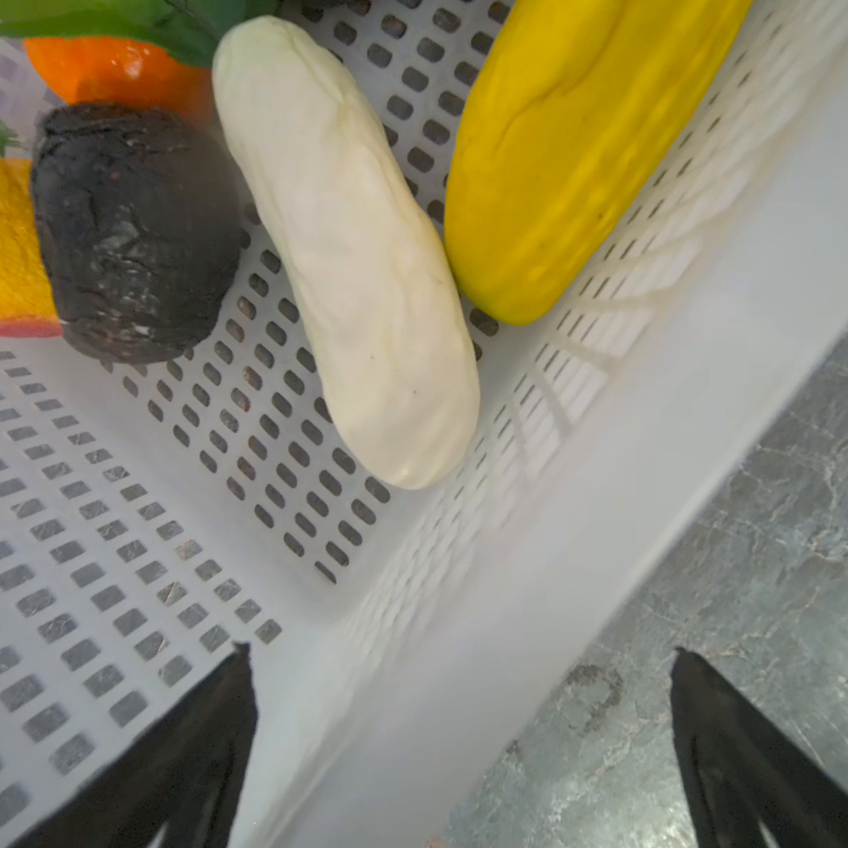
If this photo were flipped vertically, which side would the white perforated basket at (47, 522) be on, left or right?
Left.
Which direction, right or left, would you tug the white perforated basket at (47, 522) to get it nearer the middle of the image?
Right.
